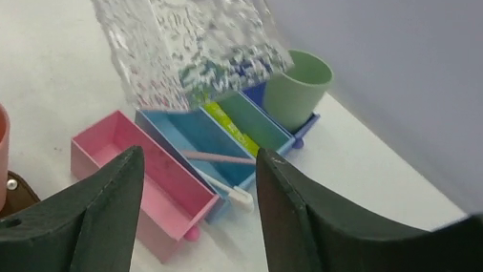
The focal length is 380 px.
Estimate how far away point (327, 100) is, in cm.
71.2
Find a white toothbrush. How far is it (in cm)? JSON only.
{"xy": [241, 198], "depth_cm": 41.2}
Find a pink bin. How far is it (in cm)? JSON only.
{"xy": [177, 200], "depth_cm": 47.6}
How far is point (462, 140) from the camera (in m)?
0.63
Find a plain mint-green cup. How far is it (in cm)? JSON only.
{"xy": [294, 93], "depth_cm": 49.0}
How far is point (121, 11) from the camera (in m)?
0.20
